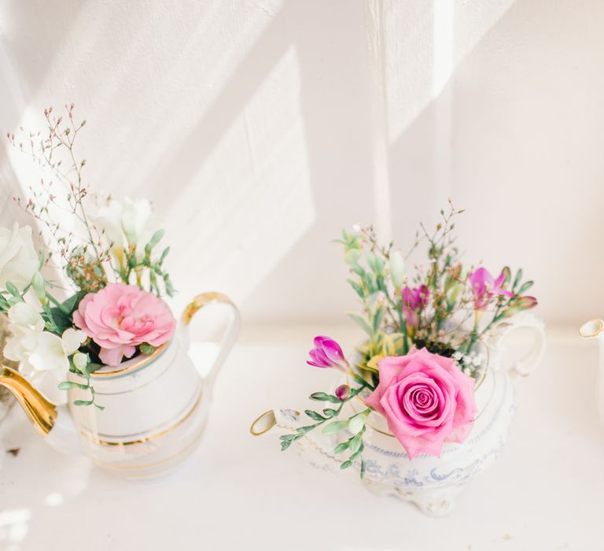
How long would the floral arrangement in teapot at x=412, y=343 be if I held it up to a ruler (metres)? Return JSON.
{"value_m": 0.203}

